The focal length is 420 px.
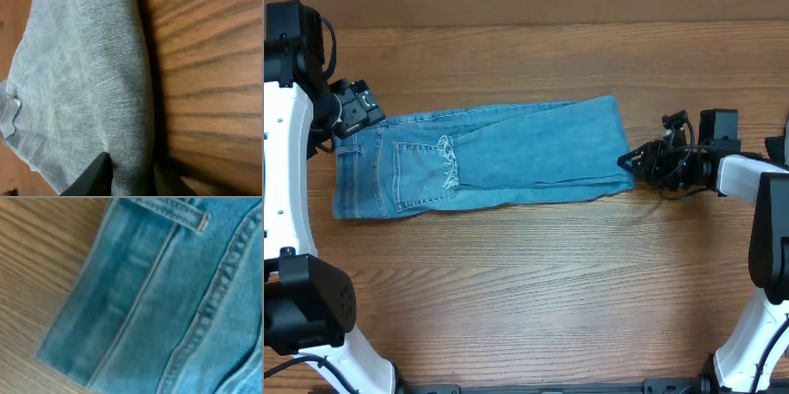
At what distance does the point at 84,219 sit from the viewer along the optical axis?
0.947ft

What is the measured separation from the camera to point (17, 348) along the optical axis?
0.31m

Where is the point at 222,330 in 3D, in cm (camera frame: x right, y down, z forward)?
(6.2, 2.3, 27.6)

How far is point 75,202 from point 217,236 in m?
0.10

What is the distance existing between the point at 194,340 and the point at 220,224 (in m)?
0.08

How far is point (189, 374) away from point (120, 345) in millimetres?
52

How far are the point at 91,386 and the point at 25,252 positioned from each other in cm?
10.5

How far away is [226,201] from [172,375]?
12.3 centimetres

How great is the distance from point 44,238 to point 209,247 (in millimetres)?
111

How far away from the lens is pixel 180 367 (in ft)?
0.94

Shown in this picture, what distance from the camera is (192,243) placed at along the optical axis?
0.27 m

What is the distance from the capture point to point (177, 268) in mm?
278

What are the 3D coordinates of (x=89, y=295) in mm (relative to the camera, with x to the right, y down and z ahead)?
(-27, 0, 296)

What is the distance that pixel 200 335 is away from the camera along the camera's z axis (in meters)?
0.28

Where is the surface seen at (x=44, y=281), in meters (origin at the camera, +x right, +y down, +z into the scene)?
(-0.058, -0.010, 0.301)

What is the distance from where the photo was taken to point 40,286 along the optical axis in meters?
0.30

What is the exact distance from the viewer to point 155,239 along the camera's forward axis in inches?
10.94

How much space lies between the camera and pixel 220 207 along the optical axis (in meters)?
0.27
